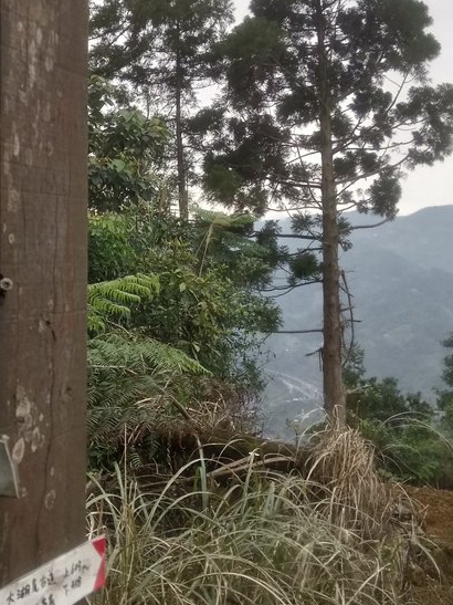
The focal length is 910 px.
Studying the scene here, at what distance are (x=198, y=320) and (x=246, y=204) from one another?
286 inches

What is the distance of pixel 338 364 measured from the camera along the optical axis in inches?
601

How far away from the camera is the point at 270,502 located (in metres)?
4.12

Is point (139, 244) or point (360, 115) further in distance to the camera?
point (360, 115)

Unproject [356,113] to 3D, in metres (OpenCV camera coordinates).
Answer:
(2.35, -3.42, 16.43)

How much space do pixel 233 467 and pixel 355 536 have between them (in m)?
0.64

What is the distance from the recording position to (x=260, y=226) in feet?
56.9

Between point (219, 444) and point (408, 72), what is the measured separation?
12.9m

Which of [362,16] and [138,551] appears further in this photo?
[362,16]

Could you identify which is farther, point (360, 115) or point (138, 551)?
point (360, 115)

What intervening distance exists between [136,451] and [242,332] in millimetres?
6069

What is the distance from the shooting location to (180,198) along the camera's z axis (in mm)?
12168

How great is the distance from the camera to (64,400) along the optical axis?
5.33 feet

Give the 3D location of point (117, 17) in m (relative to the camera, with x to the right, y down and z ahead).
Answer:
(-2.39, -6.27, 19.60)

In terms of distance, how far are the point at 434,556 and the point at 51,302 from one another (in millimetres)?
4423

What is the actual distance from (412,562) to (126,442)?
5.57 ft

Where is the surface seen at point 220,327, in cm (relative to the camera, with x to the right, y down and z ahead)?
(-6, 25, 932)

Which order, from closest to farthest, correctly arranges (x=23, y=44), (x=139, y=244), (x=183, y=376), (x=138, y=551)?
(x=23, y=44)
(x=138, y=551)
(x=183, y=376)
(x=139, y=244)

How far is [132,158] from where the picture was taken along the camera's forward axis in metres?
10.5

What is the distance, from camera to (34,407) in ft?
5.02

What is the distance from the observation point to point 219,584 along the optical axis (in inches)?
133

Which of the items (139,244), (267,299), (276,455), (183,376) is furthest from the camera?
(267,299)

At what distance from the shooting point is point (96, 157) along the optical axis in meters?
10.2
